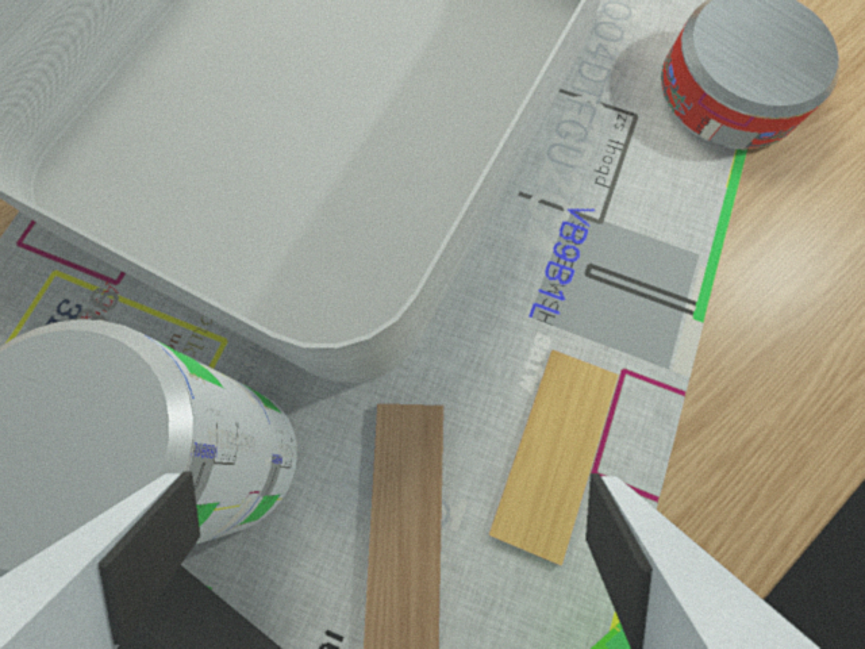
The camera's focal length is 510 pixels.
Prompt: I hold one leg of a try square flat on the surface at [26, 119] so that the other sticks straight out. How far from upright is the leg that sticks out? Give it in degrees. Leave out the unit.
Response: 90

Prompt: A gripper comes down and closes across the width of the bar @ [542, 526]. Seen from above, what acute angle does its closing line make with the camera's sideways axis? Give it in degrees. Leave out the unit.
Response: 19

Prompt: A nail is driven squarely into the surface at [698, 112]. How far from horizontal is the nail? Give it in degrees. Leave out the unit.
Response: 0

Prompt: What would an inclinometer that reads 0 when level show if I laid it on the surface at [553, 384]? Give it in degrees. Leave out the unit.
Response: 0

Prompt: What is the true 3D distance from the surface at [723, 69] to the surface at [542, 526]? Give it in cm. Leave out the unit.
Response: 25.0

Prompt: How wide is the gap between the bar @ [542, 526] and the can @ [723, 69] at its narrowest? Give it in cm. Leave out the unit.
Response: 15.0

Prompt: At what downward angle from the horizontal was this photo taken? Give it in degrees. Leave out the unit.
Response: 74

